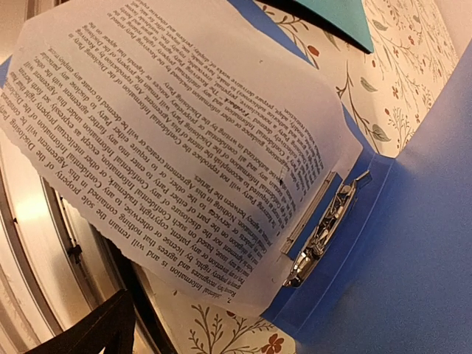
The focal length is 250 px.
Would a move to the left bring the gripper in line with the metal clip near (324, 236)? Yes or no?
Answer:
No
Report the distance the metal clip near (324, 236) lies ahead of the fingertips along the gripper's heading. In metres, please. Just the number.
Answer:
0.061
